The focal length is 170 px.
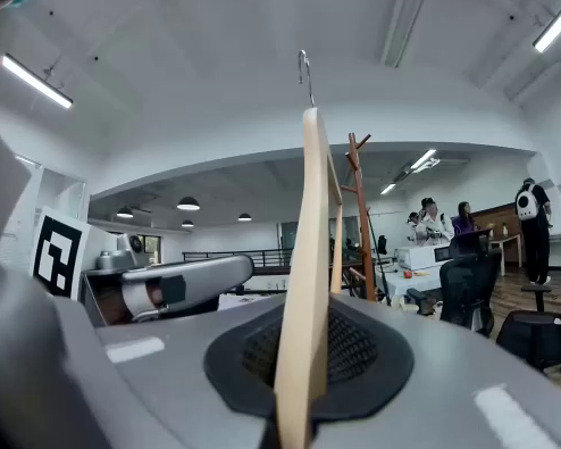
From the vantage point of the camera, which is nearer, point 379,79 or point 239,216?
point 379,79

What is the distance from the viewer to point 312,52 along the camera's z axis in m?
1.553

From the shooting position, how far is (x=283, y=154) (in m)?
1.676

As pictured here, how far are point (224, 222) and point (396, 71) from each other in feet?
21.424

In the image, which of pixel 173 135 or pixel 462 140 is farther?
pixel 173 135

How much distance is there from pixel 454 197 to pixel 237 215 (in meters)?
7.061

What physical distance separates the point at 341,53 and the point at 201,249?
7445 mm

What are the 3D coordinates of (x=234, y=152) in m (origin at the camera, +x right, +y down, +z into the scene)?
(-0.501, -0.737, 1.715)

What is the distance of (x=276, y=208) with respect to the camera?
241.66 inches

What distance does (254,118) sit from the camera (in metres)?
1.701

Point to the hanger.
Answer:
[310, 218]

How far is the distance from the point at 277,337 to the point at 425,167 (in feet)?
15.604

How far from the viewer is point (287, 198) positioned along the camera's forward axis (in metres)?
6.030

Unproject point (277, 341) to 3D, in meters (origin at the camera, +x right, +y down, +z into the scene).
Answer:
(-0.004, 0.063, 0.085)

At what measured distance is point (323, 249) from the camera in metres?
0.096

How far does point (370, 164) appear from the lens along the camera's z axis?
167.45 inches

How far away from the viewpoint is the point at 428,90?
4.124 ft

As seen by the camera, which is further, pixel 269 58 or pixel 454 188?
pixel 454 188
